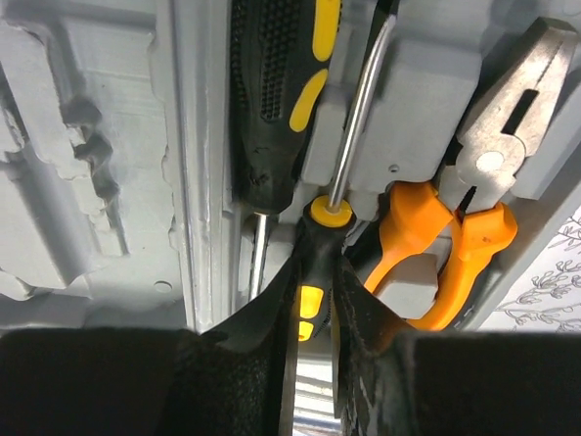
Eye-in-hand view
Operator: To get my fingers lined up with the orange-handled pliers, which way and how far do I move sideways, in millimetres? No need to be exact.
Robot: That's 53 millimeters right.
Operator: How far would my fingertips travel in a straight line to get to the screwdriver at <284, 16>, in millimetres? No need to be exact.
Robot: I estimate 92 millimeters.
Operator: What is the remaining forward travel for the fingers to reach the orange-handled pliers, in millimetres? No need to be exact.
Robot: 5 millimeters ahead.
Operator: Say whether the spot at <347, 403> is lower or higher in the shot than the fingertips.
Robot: The spot at <347, 403> is lower in the shot.
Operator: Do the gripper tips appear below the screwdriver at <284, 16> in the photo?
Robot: Yes.
